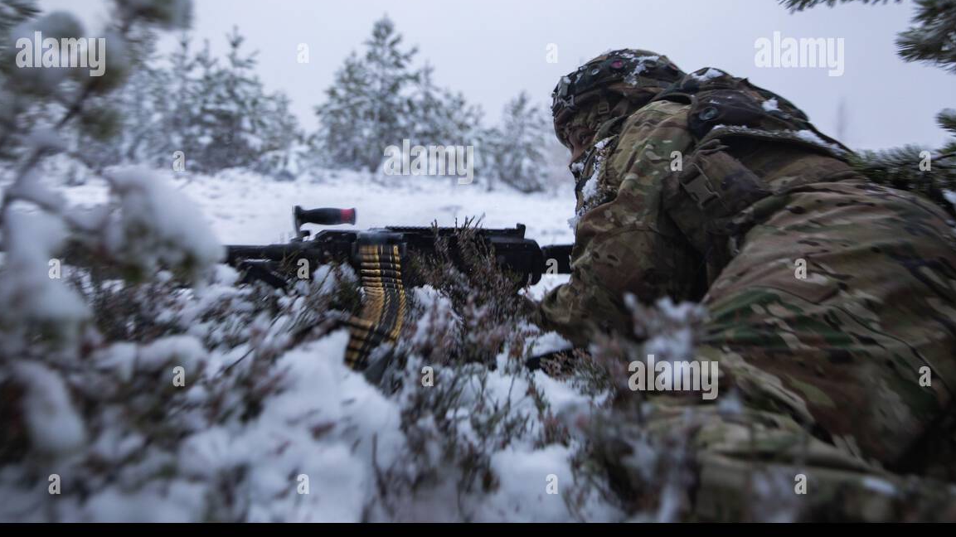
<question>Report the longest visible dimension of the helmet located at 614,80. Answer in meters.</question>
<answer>0.31 m</answer>
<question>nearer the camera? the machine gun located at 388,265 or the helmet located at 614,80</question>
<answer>the machine gun</answer>
